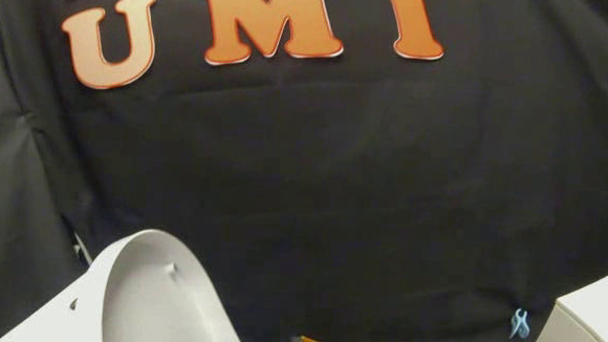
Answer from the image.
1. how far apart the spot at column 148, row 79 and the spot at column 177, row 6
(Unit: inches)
My estimate is 11.1in.
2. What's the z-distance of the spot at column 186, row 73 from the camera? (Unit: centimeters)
The depth is 92.3cm.
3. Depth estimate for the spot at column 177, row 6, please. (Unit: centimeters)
Approximately 88.6cm.
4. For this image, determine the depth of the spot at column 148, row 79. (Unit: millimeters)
It's 919mm away.
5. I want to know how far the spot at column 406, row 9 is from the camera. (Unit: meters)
Around 0.958m.
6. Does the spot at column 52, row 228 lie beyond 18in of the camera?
Yes
